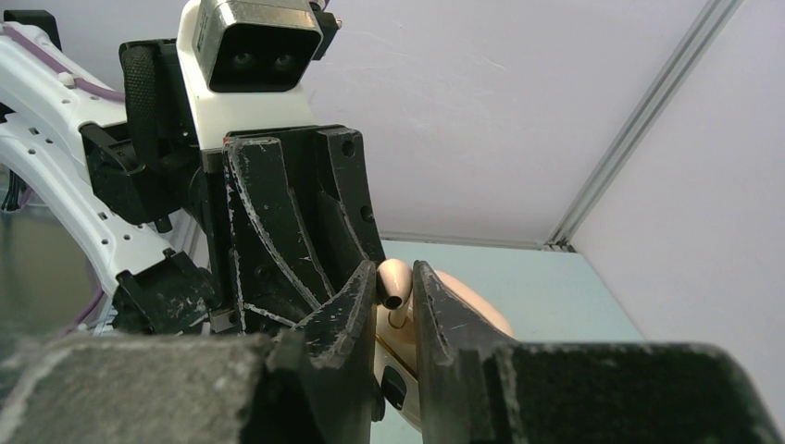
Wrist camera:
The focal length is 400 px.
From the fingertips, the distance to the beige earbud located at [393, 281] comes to 1.2 centimeters.
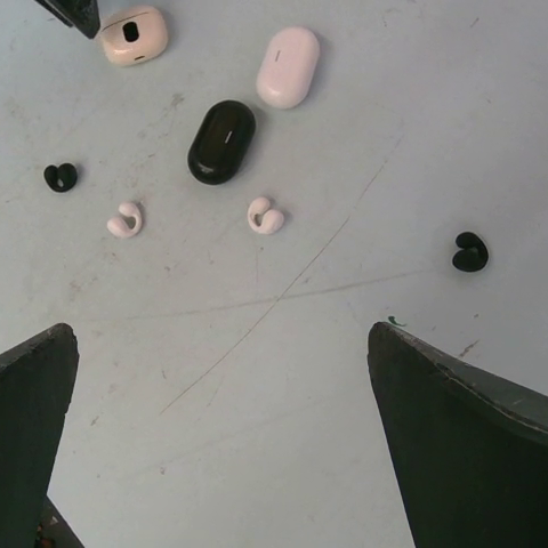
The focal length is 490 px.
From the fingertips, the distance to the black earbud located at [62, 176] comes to 28.0 centimeters.
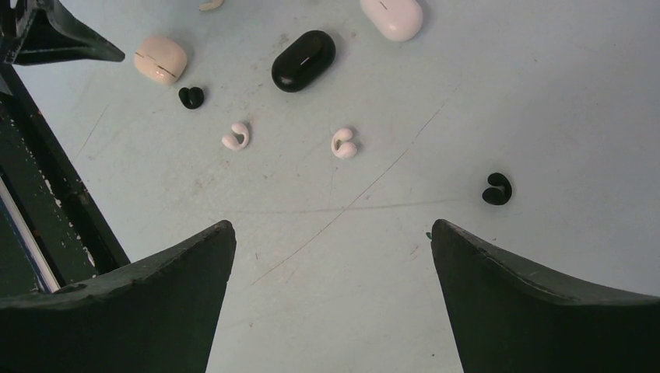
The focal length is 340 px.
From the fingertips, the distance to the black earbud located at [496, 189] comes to 18.6 centimeters.
